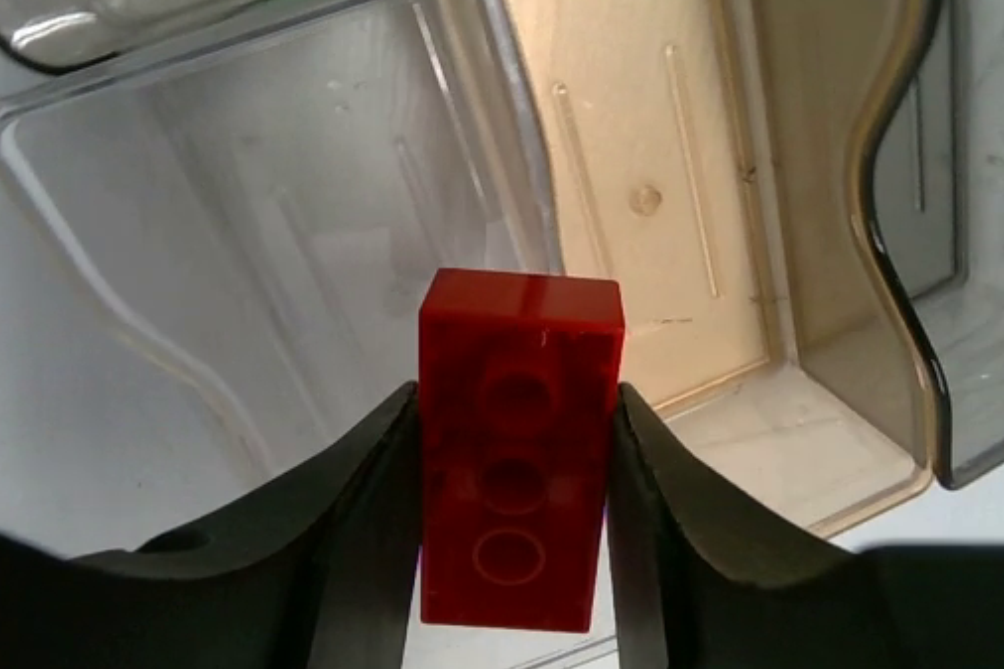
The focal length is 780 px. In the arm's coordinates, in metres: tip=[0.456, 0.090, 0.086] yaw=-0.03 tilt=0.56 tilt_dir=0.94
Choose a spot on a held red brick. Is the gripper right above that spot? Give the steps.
Held red brick: pixel (514, 501)
Going straight down, the gripper lands at: (517, 397)
Error right in the image: about -0.007 m
Error up in the image: about -0.006 m
Image right, in the arm's axes = (cos(yaw), sin(yaw)) = (cos(-0.03), sin(-0.03)) = (1.000, -0.030)
Image up, in the arm's axes = (-sin(yaw), cos(yaw)) = (0.030, 1.000)
Move = error right * image right + error up * image up = -0.007 * (1.000, -0.030) + (-0.006) * (0.030, 1.000) = (-0.007, -0.006) m
Target = tip + move = (0.456, 0.090) + (-0.007, -0.006) = (0.449, 0.084) m
Distance to move = sqrt((-0.007)^2 + (-0.006)^2) = 0.009 m
Lined up (within 0.02 m)? 0.009 < 0.02, so yes
